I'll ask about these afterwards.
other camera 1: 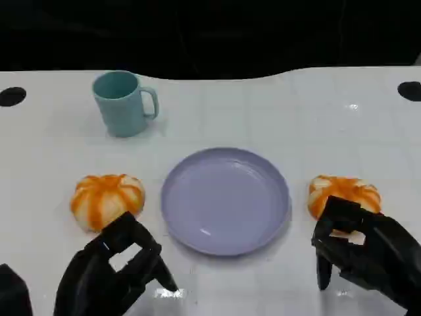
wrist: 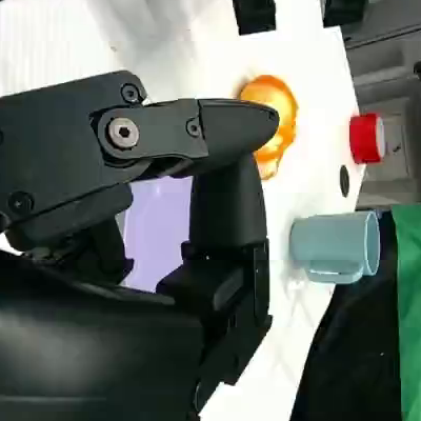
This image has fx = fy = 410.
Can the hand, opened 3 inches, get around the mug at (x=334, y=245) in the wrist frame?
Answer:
no
